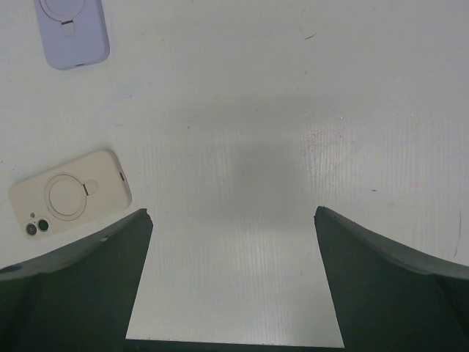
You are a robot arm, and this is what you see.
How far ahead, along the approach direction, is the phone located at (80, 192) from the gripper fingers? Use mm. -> about 126 mm
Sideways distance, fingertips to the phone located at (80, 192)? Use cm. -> left 18.6 cm
